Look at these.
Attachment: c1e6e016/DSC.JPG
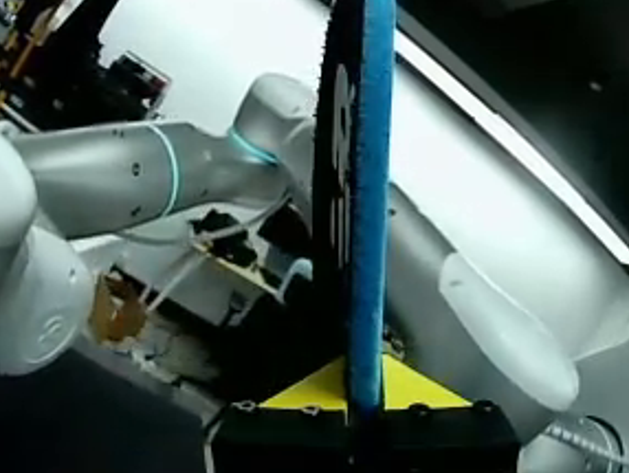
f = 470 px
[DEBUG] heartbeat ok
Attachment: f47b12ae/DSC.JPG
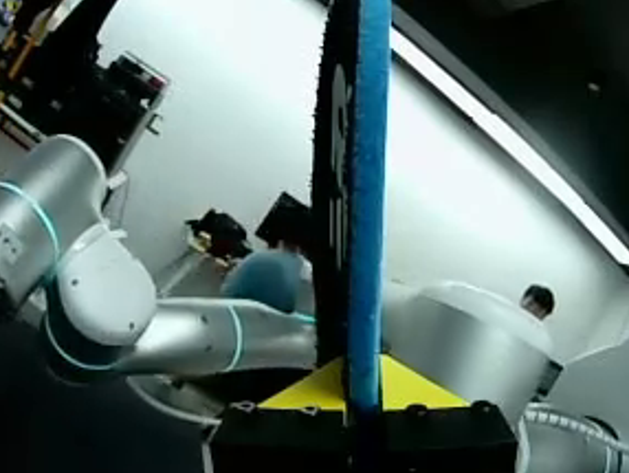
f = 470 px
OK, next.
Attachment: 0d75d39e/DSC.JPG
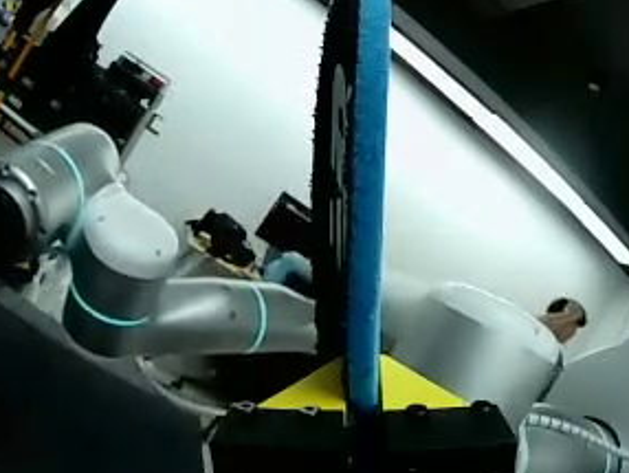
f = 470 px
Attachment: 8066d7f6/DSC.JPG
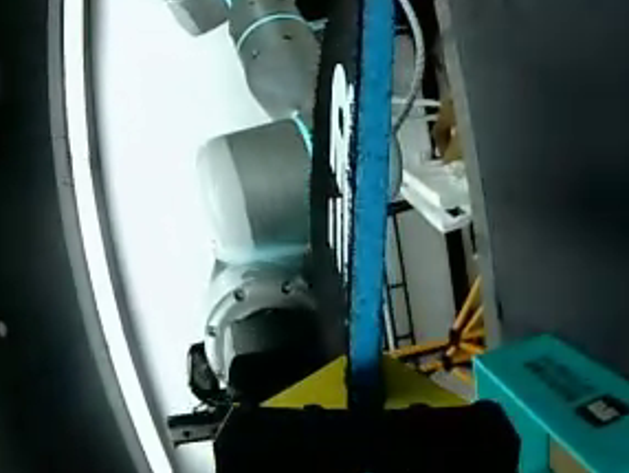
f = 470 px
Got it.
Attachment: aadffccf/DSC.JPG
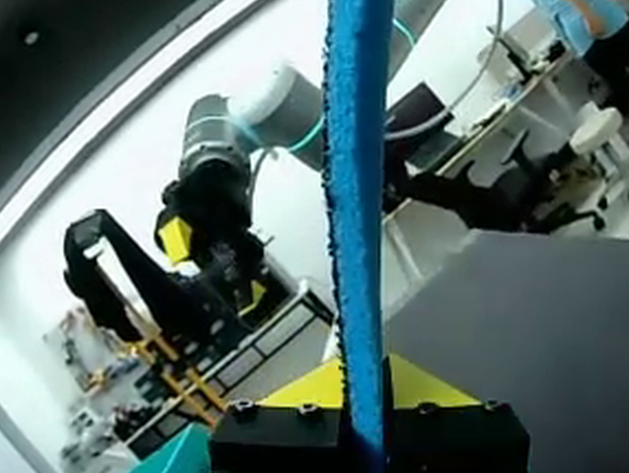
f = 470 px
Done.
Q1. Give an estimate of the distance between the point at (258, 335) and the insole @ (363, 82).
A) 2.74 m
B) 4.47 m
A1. A

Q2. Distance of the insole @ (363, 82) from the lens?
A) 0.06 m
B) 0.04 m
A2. A

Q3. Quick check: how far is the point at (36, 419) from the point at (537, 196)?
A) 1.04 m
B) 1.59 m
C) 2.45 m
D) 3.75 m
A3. D

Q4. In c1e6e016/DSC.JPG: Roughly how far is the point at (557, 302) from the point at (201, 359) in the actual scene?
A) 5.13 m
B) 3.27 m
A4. B

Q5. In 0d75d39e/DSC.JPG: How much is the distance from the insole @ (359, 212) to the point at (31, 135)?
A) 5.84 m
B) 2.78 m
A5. B

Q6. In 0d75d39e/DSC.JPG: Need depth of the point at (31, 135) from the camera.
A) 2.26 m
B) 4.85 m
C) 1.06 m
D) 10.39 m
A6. A

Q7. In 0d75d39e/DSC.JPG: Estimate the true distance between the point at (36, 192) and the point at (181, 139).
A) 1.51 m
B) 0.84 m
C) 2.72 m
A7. C

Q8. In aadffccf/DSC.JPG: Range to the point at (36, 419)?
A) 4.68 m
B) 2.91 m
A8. B

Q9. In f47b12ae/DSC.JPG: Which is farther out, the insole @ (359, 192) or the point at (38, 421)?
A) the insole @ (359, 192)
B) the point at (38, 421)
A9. B

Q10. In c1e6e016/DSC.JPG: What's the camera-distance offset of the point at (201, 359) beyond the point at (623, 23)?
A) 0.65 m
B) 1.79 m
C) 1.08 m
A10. C

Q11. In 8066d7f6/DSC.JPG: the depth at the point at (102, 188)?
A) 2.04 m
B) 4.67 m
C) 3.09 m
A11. C

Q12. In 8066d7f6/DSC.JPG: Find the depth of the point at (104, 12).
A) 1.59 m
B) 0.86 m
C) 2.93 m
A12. C

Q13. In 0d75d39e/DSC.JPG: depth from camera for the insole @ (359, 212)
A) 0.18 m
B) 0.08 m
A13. B

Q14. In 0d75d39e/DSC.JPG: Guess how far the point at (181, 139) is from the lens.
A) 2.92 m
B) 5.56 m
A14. A

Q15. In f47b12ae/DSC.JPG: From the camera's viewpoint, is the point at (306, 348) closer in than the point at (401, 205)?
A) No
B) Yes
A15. B

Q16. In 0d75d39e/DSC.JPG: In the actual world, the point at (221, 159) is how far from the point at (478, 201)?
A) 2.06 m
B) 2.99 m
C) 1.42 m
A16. A

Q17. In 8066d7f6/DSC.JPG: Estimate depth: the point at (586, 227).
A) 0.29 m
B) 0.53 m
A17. B

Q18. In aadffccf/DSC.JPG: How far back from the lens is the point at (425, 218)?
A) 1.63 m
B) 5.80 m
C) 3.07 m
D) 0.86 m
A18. C

